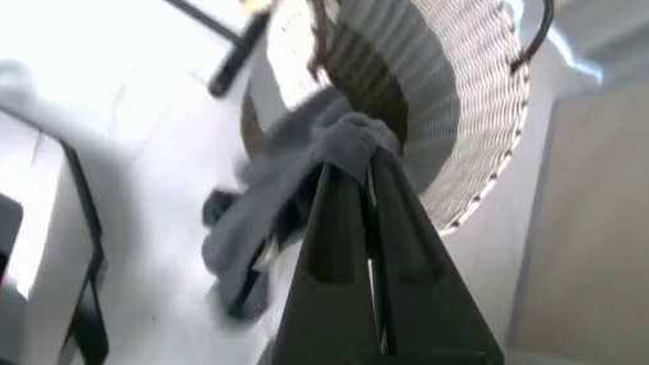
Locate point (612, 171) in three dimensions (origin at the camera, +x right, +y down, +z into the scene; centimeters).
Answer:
(72.8, -2.8, 104.0)

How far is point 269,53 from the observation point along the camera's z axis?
60.0 cm

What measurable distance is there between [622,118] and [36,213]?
4.291ft

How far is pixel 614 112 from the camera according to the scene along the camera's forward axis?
112.0cm

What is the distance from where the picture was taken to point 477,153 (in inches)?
23.86

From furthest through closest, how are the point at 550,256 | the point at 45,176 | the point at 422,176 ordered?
1. the point at 550,256
2. the point at 422,176
3. the point at 45,176

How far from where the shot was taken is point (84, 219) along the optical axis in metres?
0.541

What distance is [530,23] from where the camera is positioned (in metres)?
1.274

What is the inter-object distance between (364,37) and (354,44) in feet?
0.088

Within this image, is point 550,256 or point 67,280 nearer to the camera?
point 67,280

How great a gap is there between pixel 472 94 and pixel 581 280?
599 millimetres

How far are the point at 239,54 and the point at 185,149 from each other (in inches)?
9.54

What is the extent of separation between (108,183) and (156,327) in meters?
0.286

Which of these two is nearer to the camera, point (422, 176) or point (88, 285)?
point (88, 285)

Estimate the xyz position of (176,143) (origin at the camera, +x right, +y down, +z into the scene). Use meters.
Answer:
(-0.302, -0.081, 0.841)

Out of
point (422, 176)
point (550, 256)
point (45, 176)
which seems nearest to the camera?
point (45, 176)

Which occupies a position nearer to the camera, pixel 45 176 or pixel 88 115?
pixel 45 176

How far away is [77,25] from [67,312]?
580 mm

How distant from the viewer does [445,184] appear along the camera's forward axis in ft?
2.022

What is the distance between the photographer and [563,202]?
3.657ft

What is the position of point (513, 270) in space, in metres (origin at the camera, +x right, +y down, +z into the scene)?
(0.502, 0.233, 1.109)

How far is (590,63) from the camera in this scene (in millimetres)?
1343

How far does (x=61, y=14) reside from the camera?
2.601 ft
